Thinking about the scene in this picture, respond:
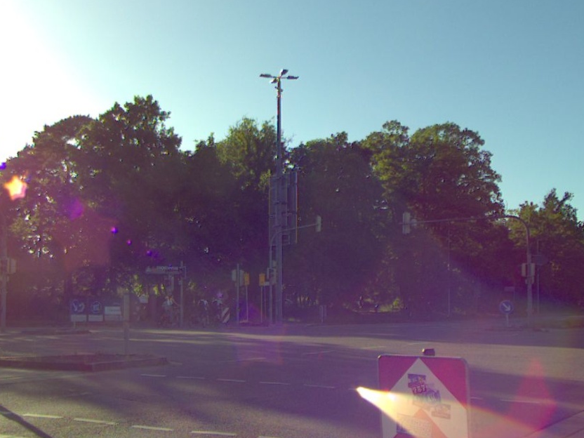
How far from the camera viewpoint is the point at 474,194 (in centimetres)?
8093

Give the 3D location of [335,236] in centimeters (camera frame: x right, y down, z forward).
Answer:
(367, 152, 6292)

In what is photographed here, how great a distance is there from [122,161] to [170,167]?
9.16 meters

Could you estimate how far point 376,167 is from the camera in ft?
234

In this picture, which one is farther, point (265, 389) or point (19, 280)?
point (19, 280)

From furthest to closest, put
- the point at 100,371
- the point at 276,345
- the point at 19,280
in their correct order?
the point at 19,280
the point at 276,345
the point at 100,371

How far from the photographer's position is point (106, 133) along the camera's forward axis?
59339 mm

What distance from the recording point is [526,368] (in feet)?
44.1

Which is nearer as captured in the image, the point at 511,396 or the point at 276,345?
the point at 511,396

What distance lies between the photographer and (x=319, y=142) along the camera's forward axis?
66997 millimetres

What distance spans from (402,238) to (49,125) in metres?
39.1

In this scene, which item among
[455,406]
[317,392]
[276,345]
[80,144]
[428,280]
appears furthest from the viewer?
[428,280]

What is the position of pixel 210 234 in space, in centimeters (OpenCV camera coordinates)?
(-646, 113, 5397)

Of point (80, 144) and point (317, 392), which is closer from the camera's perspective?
point (317, 392)

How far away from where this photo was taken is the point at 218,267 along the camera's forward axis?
5390 centimetres

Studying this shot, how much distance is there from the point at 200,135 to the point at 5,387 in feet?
168

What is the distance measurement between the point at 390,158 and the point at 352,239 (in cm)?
1218

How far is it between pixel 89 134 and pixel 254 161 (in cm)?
1565

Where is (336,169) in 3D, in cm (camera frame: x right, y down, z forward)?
(398, -442, 6675)

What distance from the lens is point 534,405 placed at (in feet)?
29.9

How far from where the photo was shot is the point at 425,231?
7242 cm

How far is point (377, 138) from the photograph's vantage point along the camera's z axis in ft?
272

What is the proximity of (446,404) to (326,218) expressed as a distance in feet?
184
